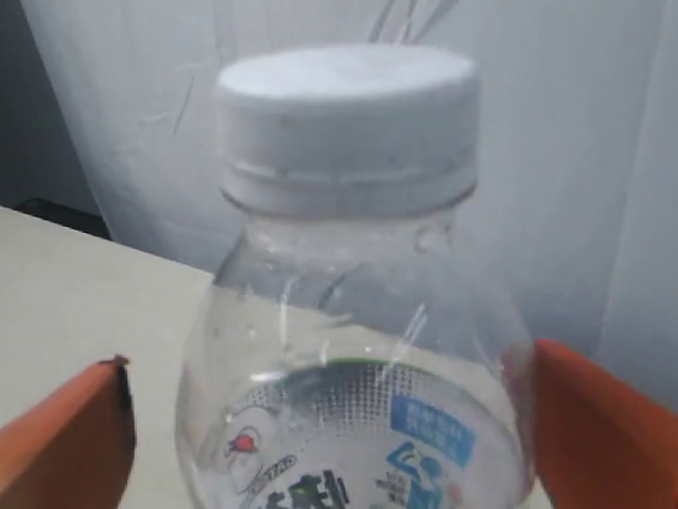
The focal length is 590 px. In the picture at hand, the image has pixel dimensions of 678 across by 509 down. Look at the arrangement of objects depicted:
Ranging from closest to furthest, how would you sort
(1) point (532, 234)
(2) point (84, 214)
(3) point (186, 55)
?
1. (1) point (532, 234)
2. (3) point (186, 55)
3. (2) point (84, 214)

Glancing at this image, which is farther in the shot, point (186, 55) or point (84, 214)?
point (84, 214)

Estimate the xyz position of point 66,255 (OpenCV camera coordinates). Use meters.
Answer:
(-0.242, 0.000, 0.524)

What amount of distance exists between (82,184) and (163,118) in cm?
21.1

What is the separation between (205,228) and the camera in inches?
21.74

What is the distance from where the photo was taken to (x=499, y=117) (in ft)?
1.19

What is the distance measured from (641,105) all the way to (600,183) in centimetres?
4.9

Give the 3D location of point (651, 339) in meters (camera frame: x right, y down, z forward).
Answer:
(0.191, 0.052, 0.373)

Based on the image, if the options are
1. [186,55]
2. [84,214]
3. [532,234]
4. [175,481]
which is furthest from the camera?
[84,214]

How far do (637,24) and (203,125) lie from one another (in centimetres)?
33.0

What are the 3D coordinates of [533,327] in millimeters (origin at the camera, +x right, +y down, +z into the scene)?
(133, 50, 412)

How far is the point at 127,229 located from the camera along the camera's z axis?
24.82 inches

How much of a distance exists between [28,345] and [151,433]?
13.5 centimetres

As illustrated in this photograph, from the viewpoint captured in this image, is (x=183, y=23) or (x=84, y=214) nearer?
(x=183, y=23)

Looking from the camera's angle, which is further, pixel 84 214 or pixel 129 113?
pixel 84 214

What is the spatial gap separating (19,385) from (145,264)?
160 mm

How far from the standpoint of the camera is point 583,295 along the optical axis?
383 mm

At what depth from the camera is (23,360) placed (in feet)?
1.29

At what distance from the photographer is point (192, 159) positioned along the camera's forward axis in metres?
0.52

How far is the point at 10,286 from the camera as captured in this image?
1.565 feet

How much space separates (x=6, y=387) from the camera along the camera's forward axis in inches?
14.55

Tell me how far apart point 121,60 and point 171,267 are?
0.626 feet

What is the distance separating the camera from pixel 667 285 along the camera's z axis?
35.4 cm
